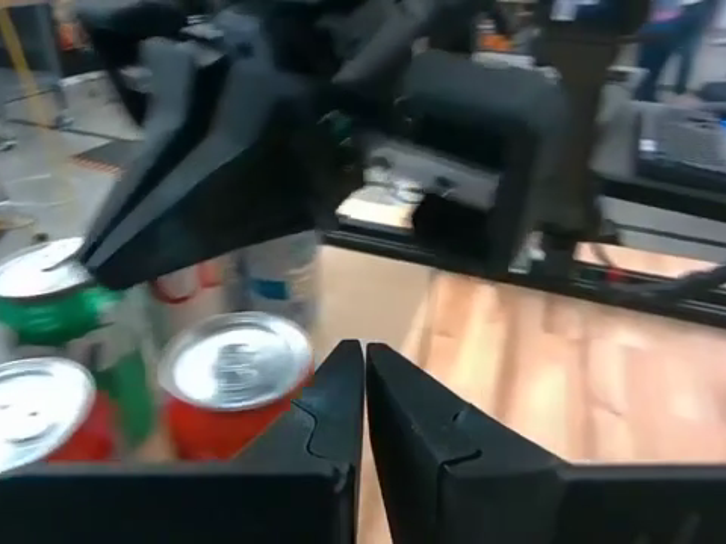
Input: Is the green can at pixel 50,295 nearer to the point the photo was taken from than the spot at 516,370?
Output: yes
Input: So which is further, the spot at 241,121 or the spot at 669,366?
Output: The farther one is the spot at 669,366.
Input: Range to the spot at 625,404? (Unit: metres)
Output: I'd say 0.539 m.
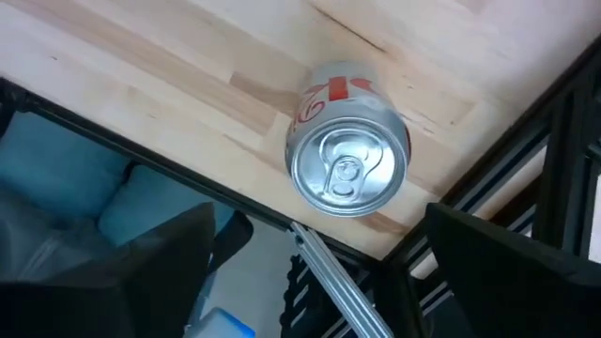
Input: Is the spot at 61,13 nearer to the point the photo was taken from than the silver Diet Coke can at pixel 349,164?
Output: no
Input: So which is further, the spot at 548,230 or the spot at 589,273?
Output: The farther one is the spot at 548,230.
Input: Range to the spot at 582,253? (Unit: metres)
Output: I'd say 0.188 m.
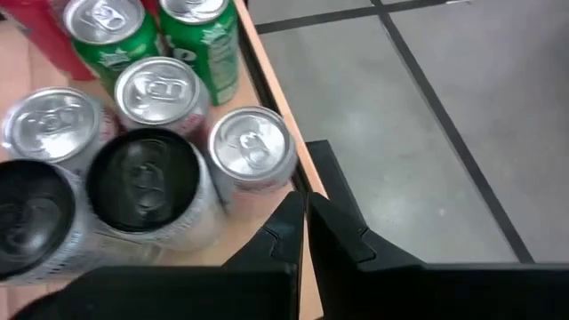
Input: Is the spot at 437,15 nearer to the point the photo was taken from than the can tops at pixel 160,93?
Output: no
Input: So which is further, the spot at 478,148 or the spot at 348,207?
Output: The farther one is the spot at 478,148.
Input: Range to the spot at 431,82? (Unit: metres)
Output: I'd say 1.679 m.
